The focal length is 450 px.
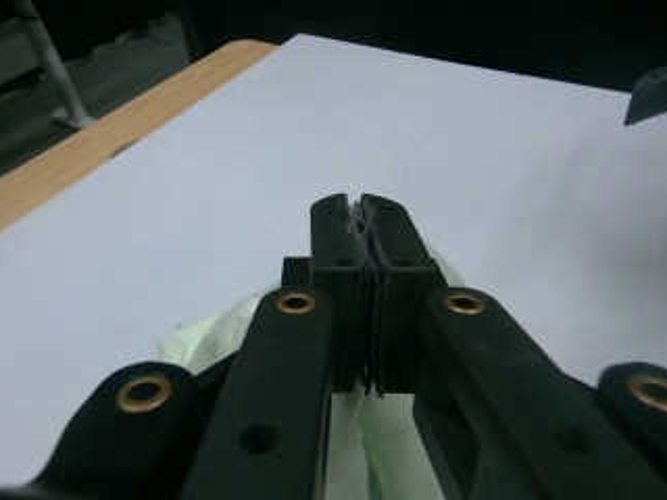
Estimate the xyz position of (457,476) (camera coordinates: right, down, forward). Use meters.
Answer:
(0.019, 0.035, 0.071)

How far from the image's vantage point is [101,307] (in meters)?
0.260

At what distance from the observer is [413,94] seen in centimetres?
41.6

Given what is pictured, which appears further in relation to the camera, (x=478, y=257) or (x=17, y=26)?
(x=17, y=26)

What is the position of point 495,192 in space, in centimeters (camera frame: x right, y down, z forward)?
(11.3, -4.0, 31.8)

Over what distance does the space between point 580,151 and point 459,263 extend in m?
0.158

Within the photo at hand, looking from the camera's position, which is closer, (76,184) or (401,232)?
(401,232)

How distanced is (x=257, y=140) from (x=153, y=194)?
9.7cm

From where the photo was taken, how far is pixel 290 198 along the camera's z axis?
12.66 inches

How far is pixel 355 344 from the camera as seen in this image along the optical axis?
88 mm

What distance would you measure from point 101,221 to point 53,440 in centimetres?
15.6

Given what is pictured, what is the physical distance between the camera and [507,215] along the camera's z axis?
0.988ft

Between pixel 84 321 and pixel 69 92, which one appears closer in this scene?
pixel 84 321

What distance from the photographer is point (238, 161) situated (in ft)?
1.168

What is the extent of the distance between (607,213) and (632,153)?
79 mm

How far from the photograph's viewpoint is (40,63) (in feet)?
4.898

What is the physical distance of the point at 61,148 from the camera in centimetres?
41.5
